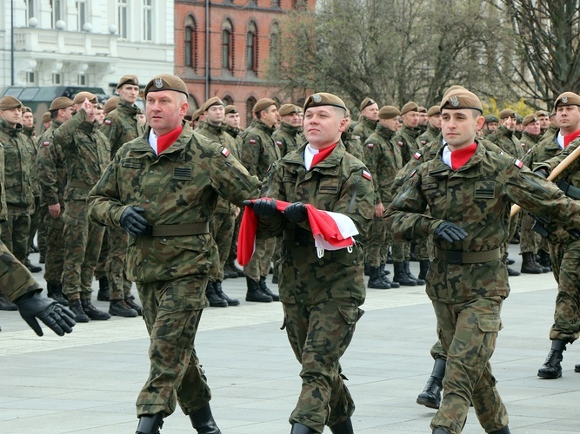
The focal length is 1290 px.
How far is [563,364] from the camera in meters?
11.4

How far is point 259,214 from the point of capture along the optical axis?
7263mm

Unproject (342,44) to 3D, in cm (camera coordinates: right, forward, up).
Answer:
(188, 4655, 623)

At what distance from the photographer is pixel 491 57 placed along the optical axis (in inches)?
1692

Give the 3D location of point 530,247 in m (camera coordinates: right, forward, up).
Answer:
(3.81, 20.44, -0.49)

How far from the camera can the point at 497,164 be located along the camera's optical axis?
25.1ft

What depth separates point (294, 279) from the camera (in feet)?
24.5

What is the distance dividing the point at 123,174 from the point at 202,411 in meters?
1.52

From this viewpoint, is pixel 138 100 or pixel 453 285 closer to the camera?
pixel 453 285

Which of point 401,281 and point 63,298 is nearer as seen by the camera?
point 63,298

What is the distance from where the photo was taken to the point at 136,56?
65938mm

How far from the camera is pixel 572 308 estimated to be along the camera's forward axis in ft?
35.1

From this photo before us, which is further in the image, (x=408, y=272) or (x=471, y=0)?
(x=471, y=0)

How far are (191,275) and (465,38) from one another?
38.0 m

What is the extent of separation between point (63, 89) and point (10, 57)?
14.6 meters

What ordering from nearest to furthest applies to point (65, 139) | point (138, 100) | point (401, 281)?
point (65, 139), point (401, 281), point (138, 100)

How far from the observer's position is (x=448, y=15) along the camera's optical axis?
1742 inches

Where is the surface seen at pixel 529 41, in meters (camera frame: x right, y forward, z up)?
(7.23, 38.91, 5.32)

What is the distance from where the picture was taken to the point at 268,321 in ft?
46.2

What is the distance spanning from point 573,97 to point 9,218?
6.76 metres

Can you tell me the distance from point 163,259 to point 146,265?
0.11 meters

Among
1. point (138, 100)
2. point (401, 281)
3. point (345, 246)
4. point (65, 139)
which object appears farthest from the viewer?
point (138, 100)

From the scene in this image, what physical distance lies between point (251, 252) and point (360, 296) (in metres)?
0.69
